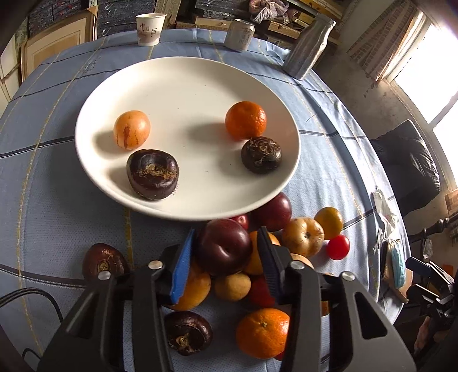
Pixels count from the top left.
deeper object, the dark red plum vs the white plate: the white plate
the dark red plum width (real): 3.7 centimetres
